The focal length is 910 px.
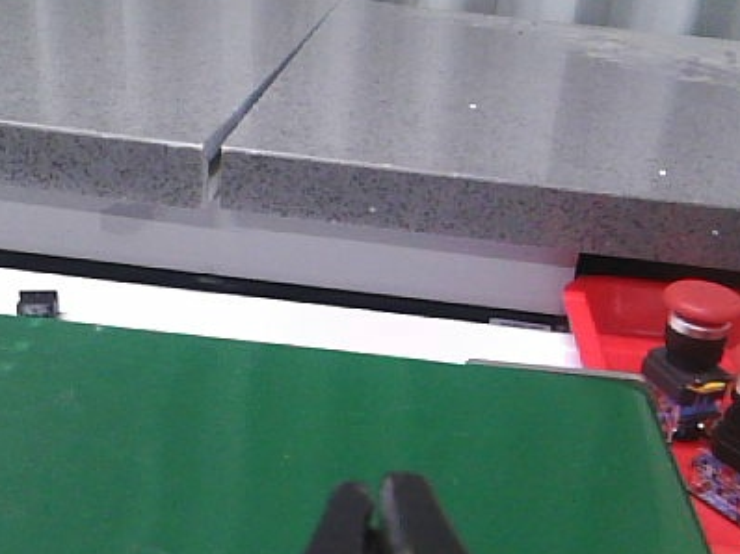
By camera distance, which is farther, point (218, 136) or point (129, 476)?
point (218, 136)

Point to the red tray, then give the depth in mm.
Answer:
[614,326], 558 mm

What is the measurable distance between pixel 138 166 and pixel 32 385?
221 millimetres

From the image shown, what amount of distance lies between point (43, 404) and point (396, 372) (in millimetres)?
134

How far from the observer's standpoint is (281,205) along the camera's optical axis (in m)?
0.537

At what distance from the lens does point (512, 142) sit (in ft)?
1.944

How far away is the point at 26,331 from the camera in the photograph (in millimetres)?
372

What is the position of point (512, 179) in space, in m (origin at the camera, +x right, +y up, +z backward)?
(0.081, 0.055, -0.522)

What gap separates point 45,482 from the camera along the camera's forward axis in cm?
29.1

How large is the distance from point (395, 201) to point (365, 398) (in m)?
0.201

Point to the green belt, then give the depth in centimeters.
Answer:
(250,450), 31.5 centimeters

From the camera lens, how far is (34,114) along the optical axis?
54.9cm

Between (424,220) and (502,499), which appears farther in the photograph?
(424,220)

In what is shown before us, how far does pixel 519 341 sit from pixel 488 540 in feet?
0.899

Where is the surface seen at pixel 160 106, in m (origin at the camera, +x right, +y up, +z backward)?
(-0.133, 0.108, -0.589)

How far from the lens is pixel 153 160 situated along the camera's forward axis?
53.0cm

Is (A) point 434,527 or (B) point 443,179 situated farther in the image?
(B) point 443,179

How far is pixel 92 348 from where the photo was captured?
0.365 m

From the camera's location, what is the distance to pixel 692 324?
1.429ft
